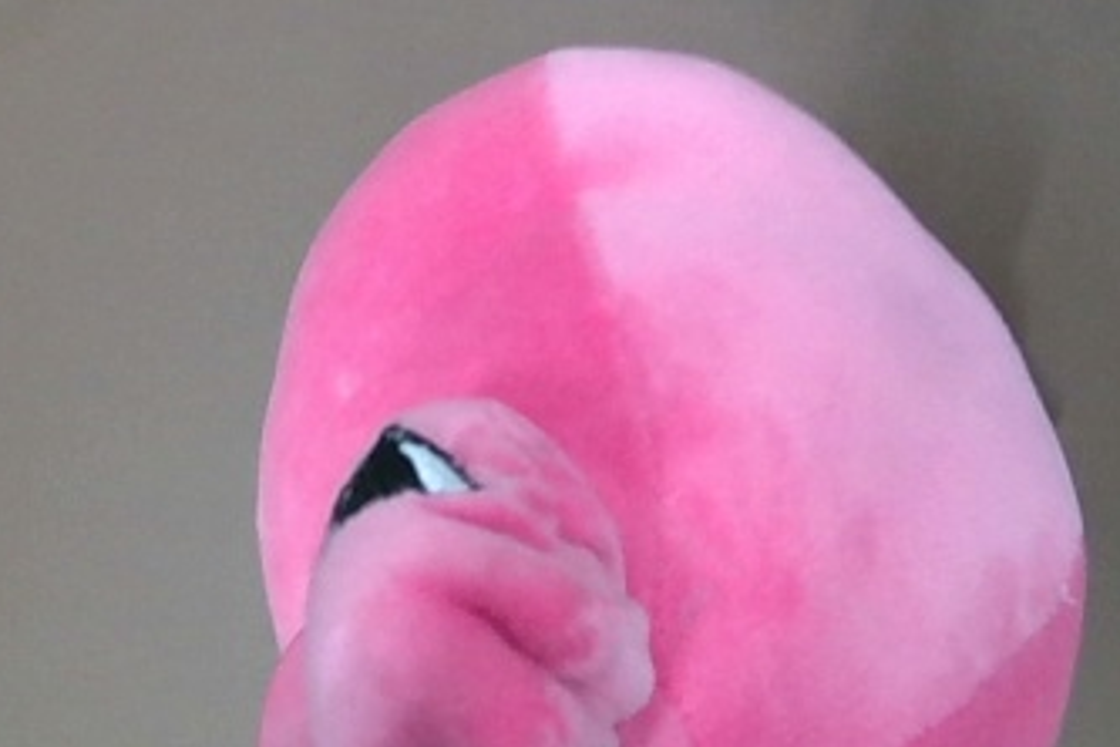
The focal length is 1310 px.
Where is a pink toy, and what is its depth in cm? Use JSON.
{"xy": [697, 573], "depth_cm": 15.2}
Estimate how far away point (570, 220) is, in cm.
17.5
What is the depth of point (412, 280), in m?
0.18
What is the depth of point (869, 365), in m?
0.17
